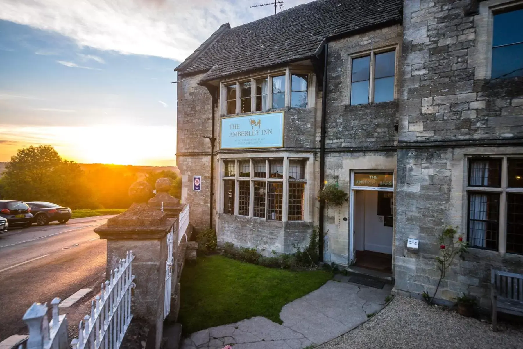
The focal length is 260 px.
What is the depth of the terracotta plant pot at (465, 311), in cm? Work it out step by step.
Edges: (457, 309), (473, 309)
Physical size ≈ 34.0 cm
Apparent size = 473 - 457 = 16 px
Depth = focal length · physical size / apparent size = 260 · 34.0 / 16 = 552.5 cm
